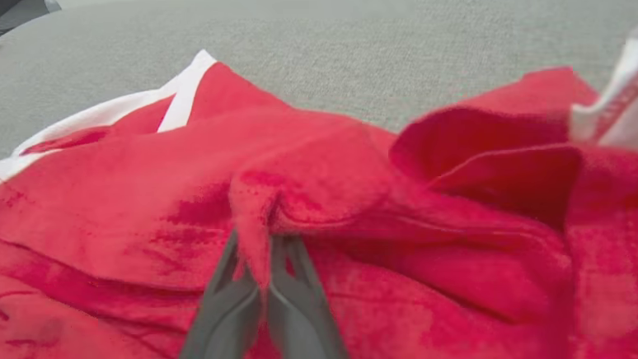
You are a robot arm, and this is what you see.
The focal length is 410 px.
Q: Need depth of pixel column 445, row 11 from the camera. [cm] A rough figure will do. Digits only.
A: 27
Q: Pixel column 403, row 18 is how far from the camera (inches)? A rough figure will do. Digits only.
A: 11
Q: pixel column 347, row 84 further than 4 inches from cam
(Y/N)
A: Y
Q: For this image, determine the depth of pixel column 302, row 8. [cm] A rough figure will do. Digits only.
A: 32
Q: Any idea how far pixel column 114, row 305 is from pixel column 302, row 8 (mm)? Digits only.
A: 271
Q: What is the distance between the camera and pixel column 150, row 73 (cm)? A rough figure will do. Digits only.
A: 28
